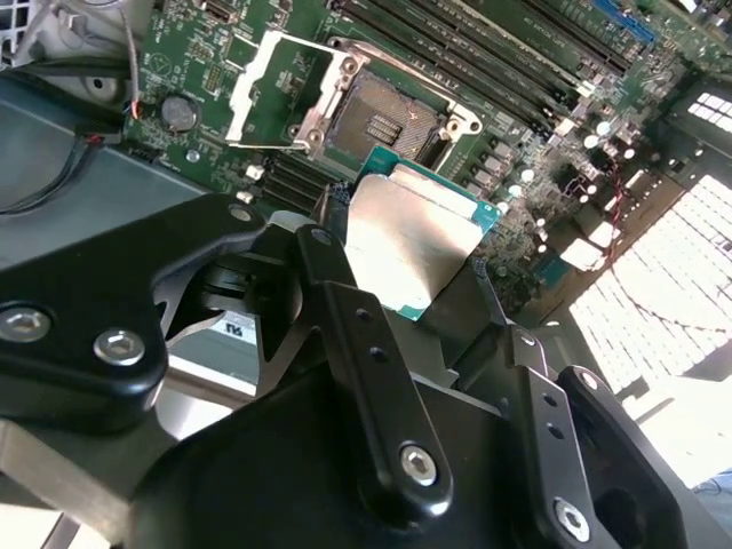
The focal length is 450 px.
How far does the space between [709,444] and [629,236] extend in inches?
13.70

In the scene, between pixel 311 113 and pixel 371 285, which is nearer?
pixel 371 285

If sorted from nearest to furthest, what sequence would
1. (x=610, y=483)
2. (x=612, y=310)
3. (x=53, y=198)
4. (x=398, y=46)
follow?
(x=610, y=483) < (x=53, y=198) < (x=398, y=46) < (x=612, y=310)

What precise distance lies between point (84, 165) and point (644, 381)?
1.036 ft

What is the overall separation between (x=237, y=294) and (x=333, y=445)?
0.166 feet

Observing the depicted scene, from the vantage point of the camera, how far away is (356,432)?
0.065m

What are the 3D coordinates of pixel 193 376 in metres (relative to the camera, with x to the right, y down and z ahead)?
(-0.072, 0.044, 0.189)

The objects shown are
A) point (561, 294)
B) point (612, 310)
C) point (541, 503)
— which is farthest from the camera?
point (561, 294)

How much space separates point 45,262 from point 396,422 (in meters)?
0.059

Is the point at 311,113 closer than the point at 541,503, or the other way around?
the point at 541,503

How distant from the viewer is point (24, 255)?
0.645ft

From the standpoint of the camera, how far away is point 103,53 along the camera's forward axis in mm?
272

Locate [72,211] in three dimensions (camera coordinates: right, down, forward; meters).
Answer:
(-0.151, -0.031, 0.231)

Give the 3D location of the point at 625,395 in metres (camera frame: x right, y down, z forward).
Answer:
(0.138, 0.065, 0.237)

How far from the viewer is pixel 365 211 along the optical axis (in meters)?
0.141

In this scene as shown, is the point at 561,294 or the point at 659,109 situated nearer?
the point at 659,109

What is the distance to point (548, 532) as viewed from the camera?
63 mm

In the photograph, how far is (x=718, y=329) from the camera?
0.209 m

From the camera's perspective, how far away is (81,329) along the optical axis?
6.2 centimetres

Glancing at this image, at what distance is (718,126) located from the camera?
0.238 metres

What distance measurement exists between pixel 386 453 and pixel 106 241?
0.195 ft

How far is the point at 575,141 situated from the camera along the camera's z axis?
277 mm

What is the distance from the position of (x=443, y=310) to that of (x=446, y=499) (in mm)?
96
